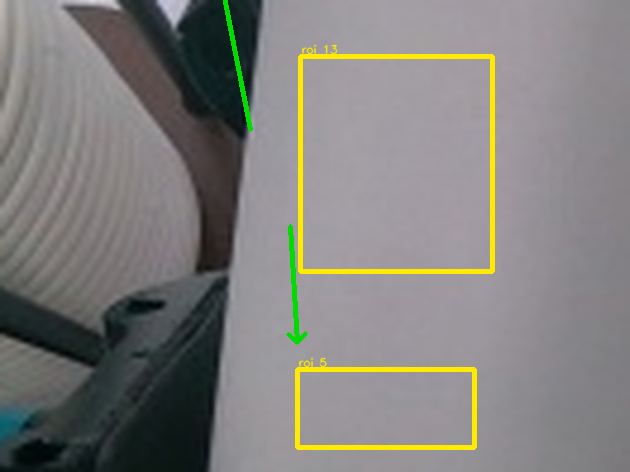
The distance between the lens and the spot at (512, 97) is six centimetres.
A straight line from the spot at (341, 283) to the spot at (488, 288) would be one centimetre long.
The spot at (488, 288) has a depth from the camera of six centimetres.
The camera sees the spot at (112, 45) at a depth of twenty-five centimetres.
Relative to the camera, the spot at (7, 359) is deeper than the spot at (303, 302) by thirteen centimetres.
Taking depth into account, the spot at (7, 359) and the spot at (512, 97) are fifteen centimetres apart.
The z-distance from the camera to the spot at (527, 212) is six centimetres.
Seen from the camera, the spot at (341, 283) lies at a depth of six centimetres.
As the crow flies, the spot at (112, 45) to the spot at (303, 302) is twenty centimetres.
